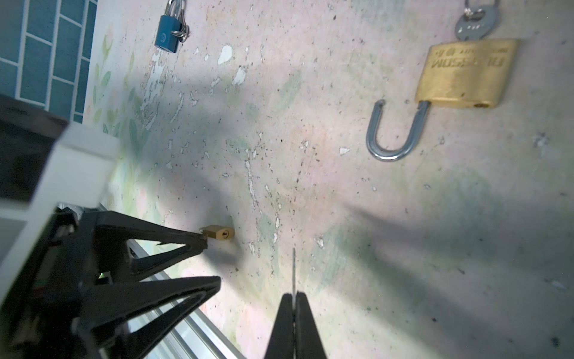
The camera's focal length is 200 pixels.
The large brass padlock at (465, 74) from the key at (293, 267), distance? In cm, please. 14.9
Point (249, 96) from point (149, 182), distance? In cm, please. 20.4
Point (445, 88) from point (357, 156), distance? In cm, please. 5.4
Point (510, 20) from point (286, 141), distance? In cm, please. 13.5
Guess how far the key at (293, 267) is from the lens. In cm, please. 15.7
